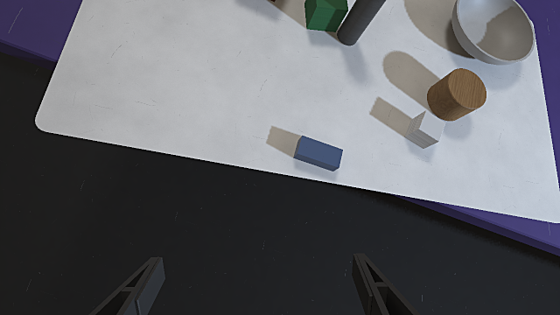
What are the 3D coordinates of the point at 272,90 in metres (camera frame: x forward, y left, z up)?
(0.352, 0.008, 0.075)

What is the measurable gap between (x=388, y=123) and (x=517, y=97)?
0.213 metres

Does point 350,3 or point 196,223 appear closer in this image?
point 350,3

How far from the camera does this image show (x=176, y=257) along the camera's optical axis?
841 millimetres

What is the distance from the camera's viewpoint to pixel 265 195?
3.092 ft

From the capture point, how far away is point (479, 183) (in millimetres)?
378

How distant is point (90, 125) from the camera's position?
0.979ft

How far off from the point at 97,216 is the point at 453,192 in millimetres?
834

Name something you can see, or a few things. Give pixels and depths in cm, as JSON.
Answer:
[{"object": "cube", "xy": [425, 129], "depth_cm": 34.9}, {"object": "bowl", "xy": [493, 31], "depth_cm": 45.4}, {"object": "cylinder", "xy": [358, 20], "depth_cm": 35.1}, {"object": "block", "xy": [318, 153], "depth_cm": 32.4}]

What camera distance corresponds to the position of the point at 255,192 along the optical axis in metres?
0.939

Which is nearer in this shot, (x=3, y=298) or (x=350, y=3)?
(x=350, y=3)

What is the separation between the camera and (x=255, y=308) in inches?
33.41

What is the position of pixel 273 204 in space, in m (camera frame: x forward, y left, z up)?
(0.940, 0.020, -0.141)

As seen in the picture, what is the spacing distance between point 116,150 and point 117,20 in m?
0.634

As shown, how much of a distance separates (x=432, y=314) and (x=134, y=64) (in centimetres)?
105.1

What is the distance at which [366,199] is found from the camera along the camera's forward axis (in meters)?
1.012

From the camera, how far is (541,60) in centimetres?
46.6

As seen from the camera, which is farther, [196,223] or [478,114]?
[196,223]
